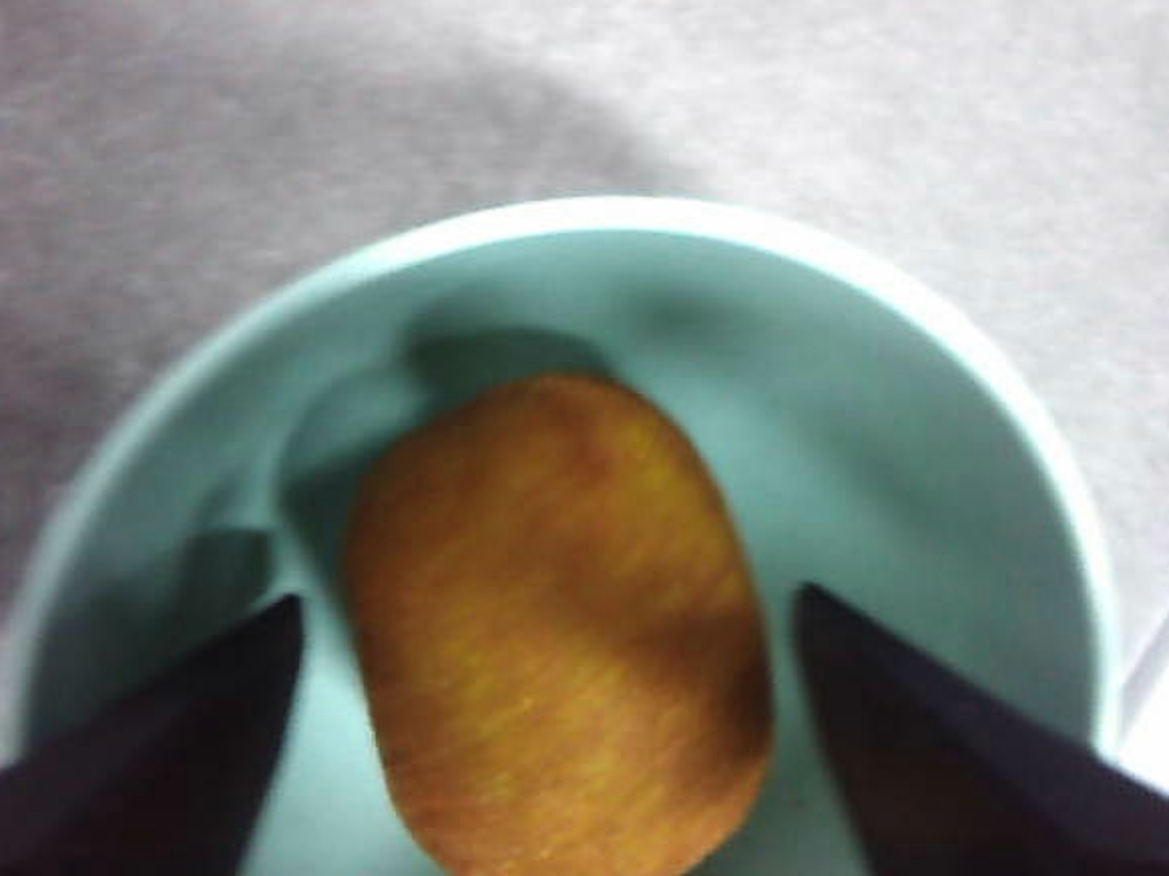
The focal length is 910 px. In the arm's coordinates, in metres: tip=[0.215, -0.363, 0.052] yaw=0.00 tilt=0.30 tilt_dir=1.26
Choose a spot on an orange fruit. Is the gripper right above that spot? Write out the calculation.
Orange fruit: at (557, 625)
Spot straight below the gripper: (563, 614)
Gap right in the picture: about -0.003 m
Gap up in the picture: about 0.005 m
Picture right, in the arm's axes = (cos(yaw), sin(yaw)) = (cos(0.00), sin(0.00)) = (1.000, 0.000)
Picture up, in the arm's axes = (-sin(yaw), cos(yaw)) = (0.000, 1.000)
Move = gap right * picture right + gap up * picture up = -0.003 * (1.000, 0.000) + 0.005 * (0.000, 1.000) = (-0.003, 0.005) m
Target = tip + move = (0.215, -0.363) + (-0.003, 0.005) = (0.212, -0.358) m
Length of the move = sqrt((-0.003)^2 + 0.005^2) = 0.006 m
Lined up (within 0.02 m)? 0.006 < 0.02, so yes
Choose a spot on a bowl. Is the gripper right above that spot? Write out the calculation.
Bowl: at (943, 434)
Spot straight below the gripper: (563, 614)
Gap right in the picture: about 0.044 m
Gap up in the picture: about 0.025 m
Picture right, in the arm's axes = (cos(yaw), sin(yaw)) = (cos(0.00), sin(0.00)) = (1.000, 0.000)
Picture up, in the arm's axes = (-sin(yaw), cos(yaw)) = (0.000, 1.000)
Move = gap right * picture right + gap up * picture up = 0.044 * (1.000, 0.000) + 0.025 * (0.000, 1.000) = (0.044, 0.025) m
Target = tip + move = (0.215, -0.363) + (0.044, 0.025) = (0.259, -0.338) m
Length of the move = sqrt(0.044^2 + 0.025^2) = 0.051 m
Lined up (within 0.02 m)? 0.051 >= 0.02, so no
